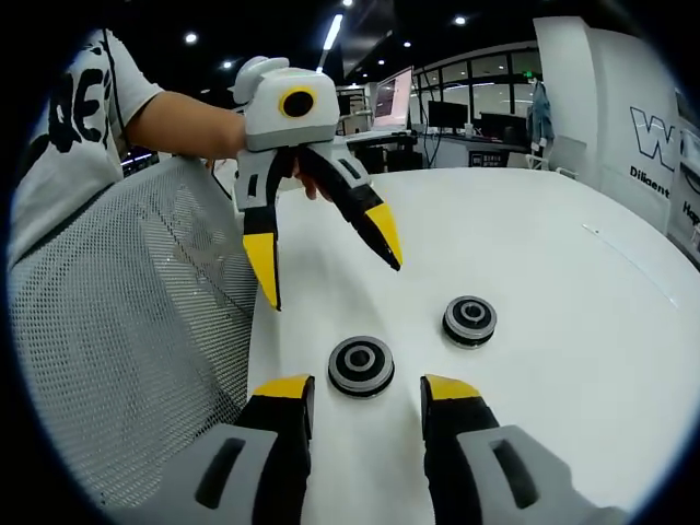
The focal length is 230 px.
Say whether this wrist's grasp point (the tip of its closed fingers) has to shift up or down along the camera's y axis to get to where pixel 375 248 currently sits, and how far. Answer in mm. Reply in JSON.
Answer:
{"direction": "up", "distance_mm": 76}

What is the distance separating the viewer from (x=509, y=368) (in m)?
0.131

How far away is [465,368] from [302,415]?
11.8 centimetres

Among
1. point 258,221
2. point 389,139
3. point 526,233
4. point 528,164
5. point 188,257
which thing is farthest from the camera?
point 528,164

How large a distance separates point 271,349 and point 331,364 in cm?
6.4

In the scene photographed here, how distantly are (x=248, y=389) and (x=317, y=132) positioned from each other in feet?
0.687

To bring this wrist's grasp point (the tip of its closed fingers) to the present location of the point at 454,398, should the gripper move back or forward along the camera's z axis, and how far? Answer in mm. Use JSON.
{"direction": "back", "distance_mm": 52}

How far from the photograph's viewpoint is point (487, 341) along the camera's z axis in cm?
15.1

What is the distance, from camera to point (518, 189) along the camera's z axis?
0.462m

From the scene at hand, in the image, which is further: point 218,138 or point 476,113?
point 476,113

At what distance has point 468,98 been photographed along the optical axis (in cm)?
286.1

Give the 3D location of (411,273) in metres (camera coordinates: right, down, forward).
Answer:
(0.054, 0.006, 0.235)

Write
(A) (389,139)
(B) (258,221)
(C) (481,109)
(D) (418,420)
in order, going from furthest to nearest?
(C) (481,109) > (A) (389,139) > (B) (258,221) > (D) (418,420)

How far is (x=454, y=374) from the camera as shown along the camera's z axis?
0.138 metres

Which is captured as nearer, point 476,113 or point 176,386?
point 176,386

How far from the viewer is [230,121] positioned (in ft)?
0.631

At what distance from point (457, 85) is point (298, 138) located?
458.2 cm

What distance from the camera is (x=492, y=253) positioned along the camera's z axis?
25.0 cm

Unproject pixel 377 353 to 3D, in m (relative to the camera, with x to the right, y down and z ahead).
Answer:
(0.012, 0.055, 0.142)

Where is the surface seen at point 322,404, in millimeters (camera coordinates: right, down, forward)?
(-25, 89, 132)

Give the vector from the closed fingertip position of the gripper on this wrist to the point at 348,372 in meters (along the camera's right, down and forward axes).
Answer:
(-0.011, 0.002, 0.007)

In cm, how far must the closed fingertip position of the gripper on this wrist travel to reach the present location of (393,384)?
2.8

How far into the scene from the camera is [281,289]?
9.30 inches

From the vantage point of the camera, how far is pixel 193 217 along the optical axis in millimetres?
214

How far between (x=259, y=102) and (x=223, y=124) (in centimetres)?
12.5

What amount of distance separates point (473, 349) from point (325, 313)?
0.128 meters
